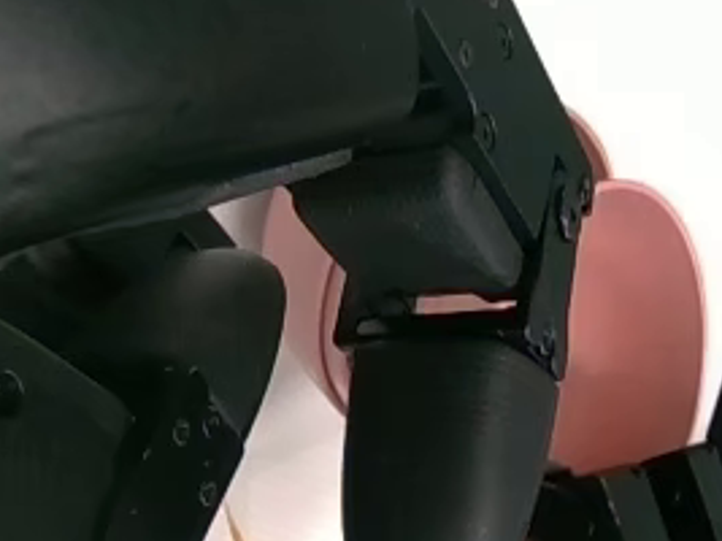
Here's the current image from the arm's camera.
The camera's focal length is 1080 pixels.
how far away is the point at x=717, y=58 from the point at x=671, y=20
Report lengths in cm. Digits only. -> 5.5
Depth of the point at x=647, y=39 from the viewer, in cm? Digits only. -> 46.8
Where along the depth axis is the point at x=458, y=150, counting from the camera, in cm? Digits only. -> 11.6
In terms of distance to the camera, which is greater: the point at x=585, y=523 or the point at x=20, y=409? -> point at x=585, y=523
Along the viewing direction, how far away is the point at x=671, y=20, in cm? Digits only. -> 47.5
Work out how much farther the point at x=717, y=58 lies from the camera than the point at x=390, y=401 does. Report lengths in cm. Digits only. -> 38.8
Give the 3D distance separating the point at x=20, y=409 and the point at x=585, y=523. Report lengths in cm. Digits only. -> 17.3
